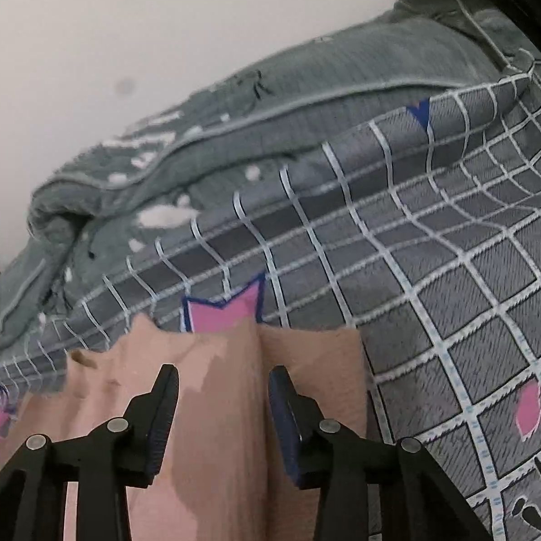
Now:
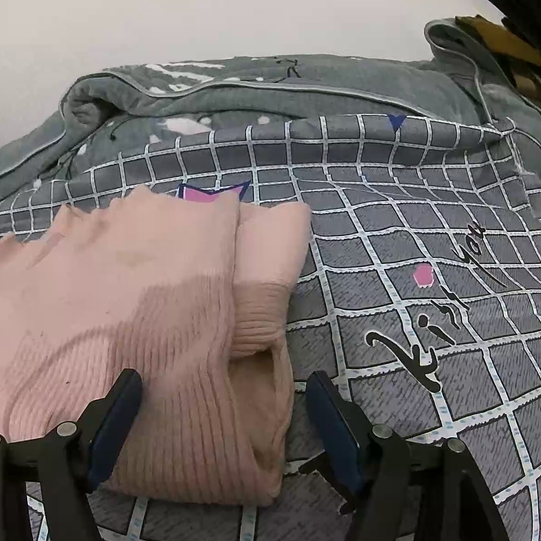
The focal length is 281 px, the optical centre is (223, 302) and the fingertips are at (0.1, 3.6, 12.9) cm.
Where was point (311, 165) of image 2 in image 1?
[335, 215]
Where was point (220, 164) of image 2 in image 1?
[220, 255]
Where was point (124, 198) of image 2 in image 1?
[128, 335]
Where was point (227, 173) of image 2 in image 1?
[233, 264]
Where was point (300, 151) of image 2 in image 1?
[314, 205]
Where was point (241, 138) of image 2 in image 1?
[232, 217]
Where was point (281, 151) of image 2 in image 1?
[290, 214]
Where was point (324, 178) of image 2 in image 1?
[357, 231]
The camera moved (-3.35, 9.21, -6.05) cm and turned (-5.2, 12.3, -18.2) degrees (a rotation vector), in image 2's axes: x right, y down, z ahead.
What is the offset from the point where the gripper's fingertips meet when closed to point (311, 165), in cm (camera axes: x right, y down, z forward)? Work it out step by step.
In image 1: (335, 215)
Lens distortion: too large to triangulate
Depth: about 28.4 cm
Right of the camera: about 10.1 cm
Down from the camera: about -15.7 cm
From the fingertips = (right, down, depth) - fingertips = (10.1, -15.7, 28.4) - (0.1, 3.6, 12.9) = (10.0, -19.3, 15.5) cm
Between the fingers? no
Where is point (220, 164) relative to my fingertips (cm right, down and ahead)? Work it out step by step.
In image 1: (220, 255)
Lens distortion: too large to triangulate
Depth: about 30.1 cm
Right of the camera: about -0.4 cm
Down from the camera: about -16.2 cm
From the fingertips = (right, down, depth) - fingertips = (-0.4, -16.2, 30.1) - (0.1, 3.6, 12.9) = (-0.5, -19.8, 17.2) cm
Between the fingers? no
